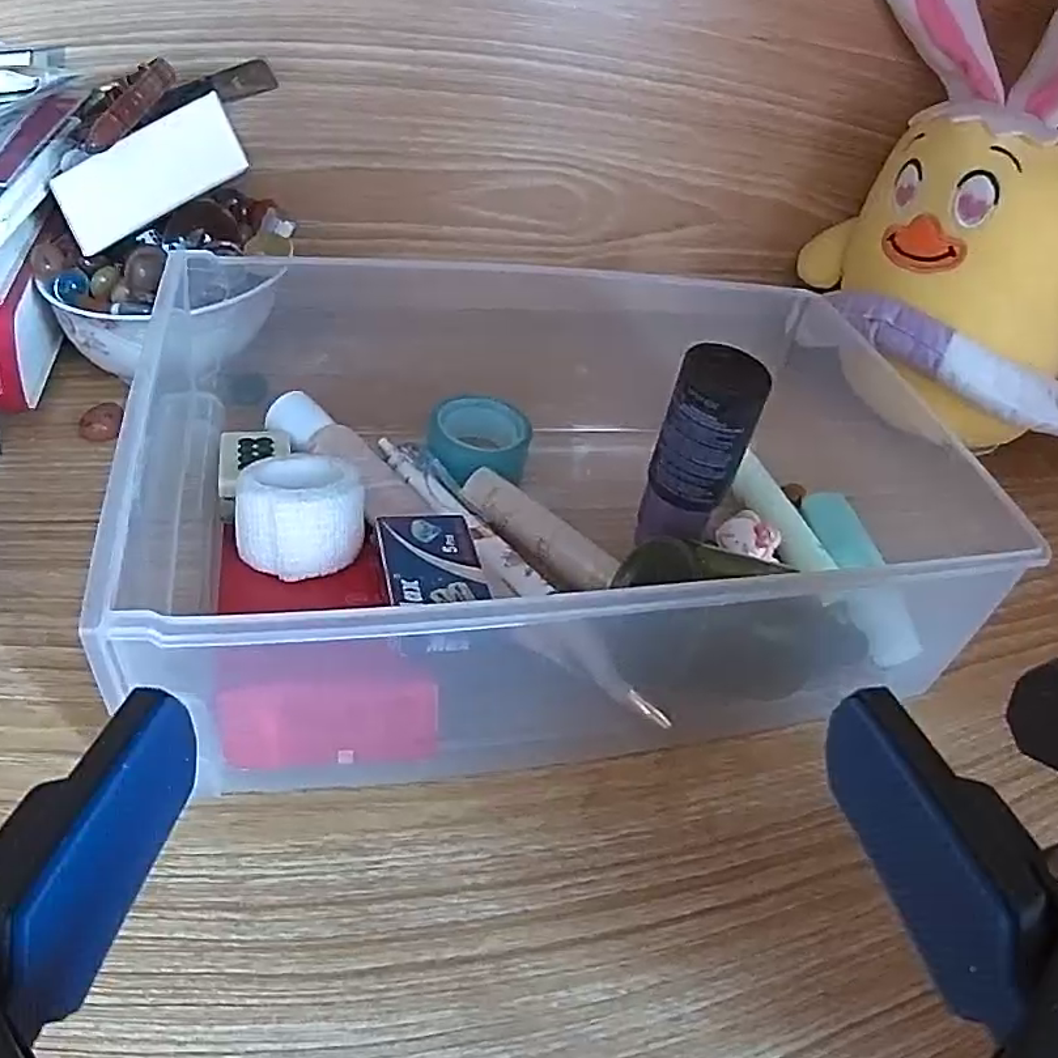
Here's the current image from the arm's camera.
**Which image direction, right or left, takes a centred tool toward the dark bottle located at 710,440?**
right

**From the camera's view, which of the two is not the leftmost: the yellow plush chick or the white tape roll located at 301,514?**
the yellow plush chick

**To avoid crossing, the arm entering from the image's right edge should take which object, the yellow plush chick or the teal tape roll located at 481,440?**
the yellow plush chick

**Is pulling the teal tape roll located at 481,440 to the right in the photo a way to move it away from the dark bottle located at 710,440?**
no

